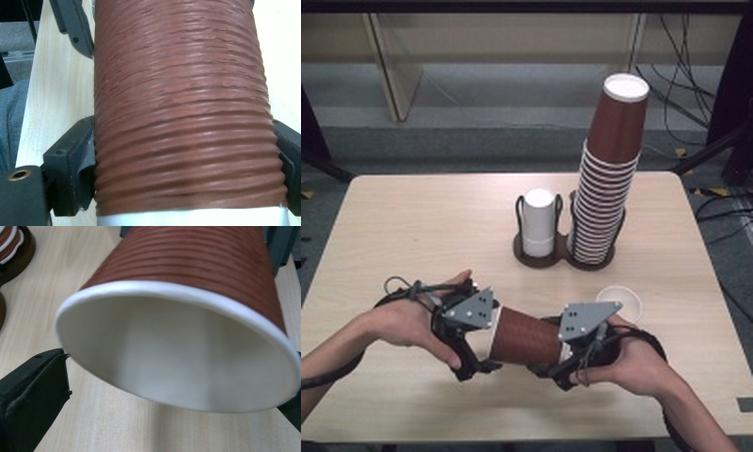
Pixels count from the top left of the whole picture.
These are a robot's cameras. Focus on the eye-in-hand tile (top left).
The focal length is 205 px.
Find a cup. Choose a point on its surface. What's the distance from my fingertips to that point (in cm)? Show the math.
Where the fingertips would meet: at (173, 125), depth ≈ 11.2 cm
Cup: at (180, 117), depth ≈ 5.5 cm
Forward = object depth − fingertip depth = 5.5 − 11.2 = -5.7 cm
Right of the fingertips ≈ -0.3 cm
Down from the fingertips ≈ -0.5 cm
Straight-line distance = √(forward² + right² + down²) = √((-5.7)² + (-0.3)² + (-0.5)²) = 5.7 cm
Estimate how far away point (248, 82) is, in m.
0.065
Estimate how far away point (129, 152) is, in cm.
5.8
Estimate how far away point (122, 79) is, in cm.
6.4
